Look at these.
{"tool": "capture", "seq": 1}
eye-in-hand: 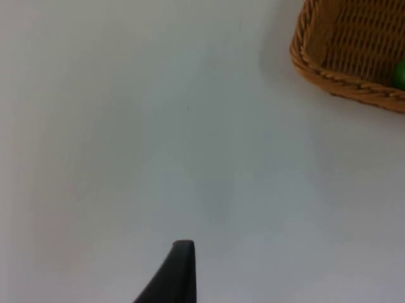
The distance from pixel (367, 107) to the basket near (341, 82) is 3.1 inches.
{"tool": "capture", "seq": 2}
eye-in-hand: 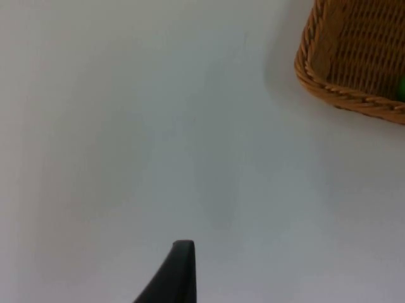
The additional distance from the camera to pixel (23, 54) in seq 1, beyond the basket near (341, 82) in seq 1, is 3.8 inches.
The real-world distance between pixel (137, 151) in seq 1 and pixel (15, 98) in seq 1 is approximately 5.6 inches.
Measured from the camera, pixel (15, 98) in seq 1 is 16.0 inches away.
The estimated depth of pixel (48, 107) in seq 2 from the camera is 16.3 inches.
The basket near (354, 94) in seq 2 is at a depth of 12.7 inches.
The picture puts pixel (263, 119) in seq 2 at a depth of 15.5 inches.
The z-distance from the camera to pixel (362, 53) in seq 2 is 15.3 inches.
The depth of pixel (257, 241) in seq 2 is 14.3 inches.
